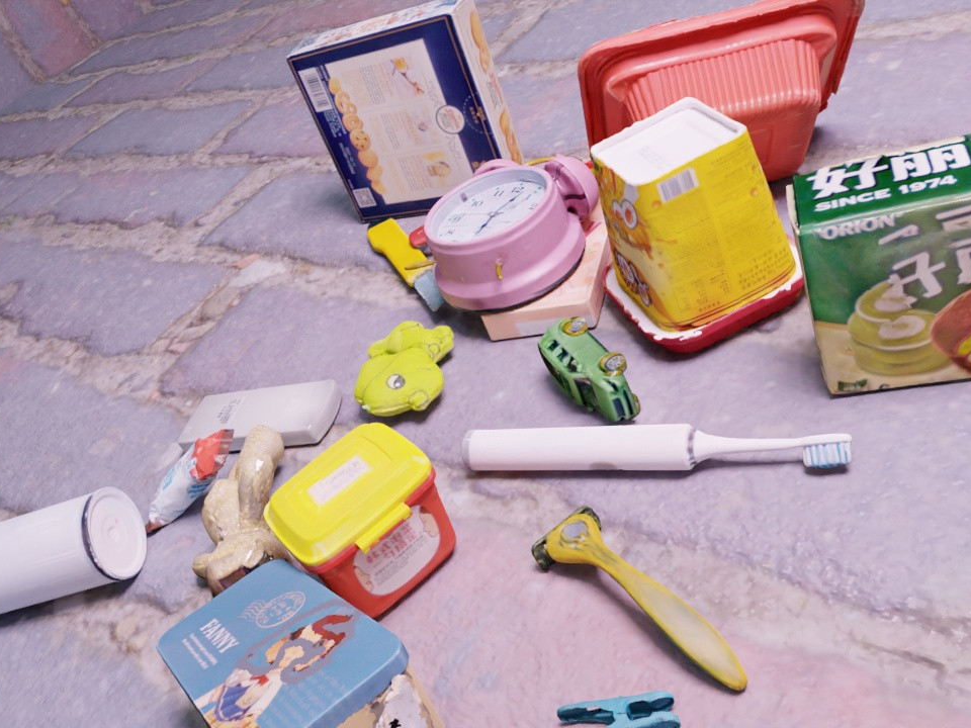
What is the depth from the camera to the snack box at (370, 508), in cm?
53.7
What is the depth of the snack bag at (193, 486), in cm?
67.6
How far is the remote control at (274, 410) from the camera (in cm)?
72.8
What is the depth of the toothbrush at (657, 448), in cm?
53.3
